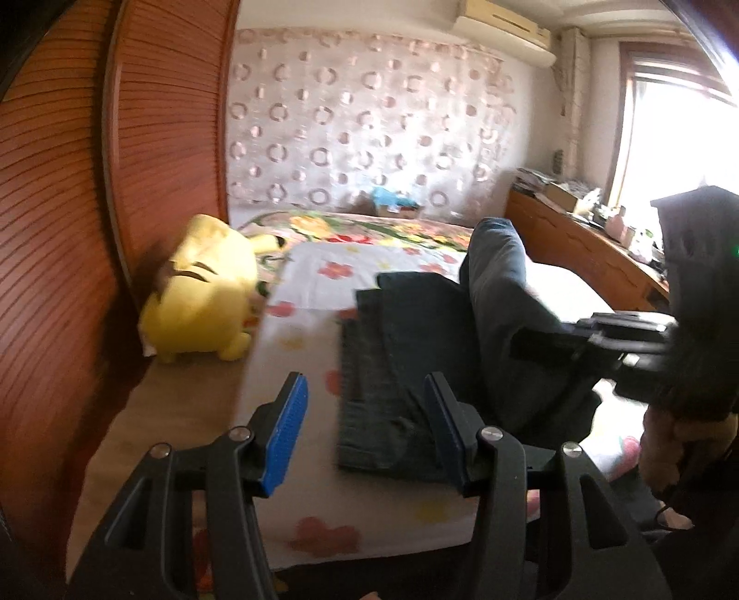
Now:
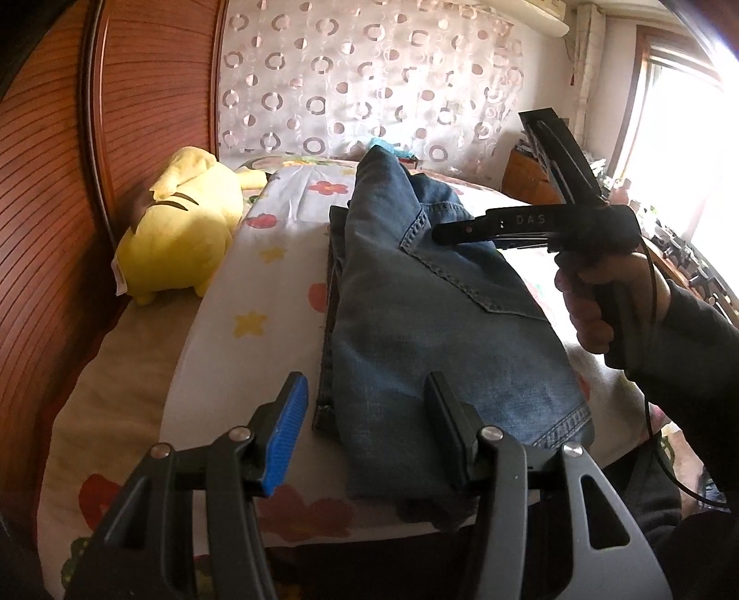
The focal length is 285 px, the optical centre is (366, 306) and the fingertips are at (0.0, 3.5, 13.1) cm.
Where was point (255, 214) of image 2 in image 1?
[275, 302]
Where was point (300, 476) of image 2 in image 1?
[324, 511]
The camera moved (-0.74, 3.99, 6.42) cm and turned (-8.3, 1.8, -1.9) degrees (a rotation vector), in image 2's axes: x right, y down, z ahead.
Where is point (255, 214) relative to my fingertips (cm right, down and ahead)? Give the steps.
In image 1: (275, 302)
Lens distortion: too large to triangulate
Depth ≈ 28.5 cm
Right of the camera ≈ -12.2 cm
Down from the camera ≈ -10.1 cm
From the fingertips = (right, down, depth) − fingertips = (-12.2, -10.1, 28.5) − (0.0, 3.5, 13.1) = (-12.2, -13.6, 15.4) cm
Between the fingers? no
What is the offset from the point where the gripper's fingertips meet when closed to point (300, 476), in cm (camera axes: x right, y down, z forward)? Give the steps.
In image 1: (324, 511)
Lens distortion: too large to triangulate
Depth ≈ 11.7 cm
Right of the camera ≈ -3.2 cm
Down from the camera ≈ 8.2 cm
From the fingertips = (right, down, depth) − fingertips = (-3.2, 8.2, 11.7) − (0.0, 3.5, 13.1) = (-3.2, 4.7, -1.4) cm
Between the fingers? no
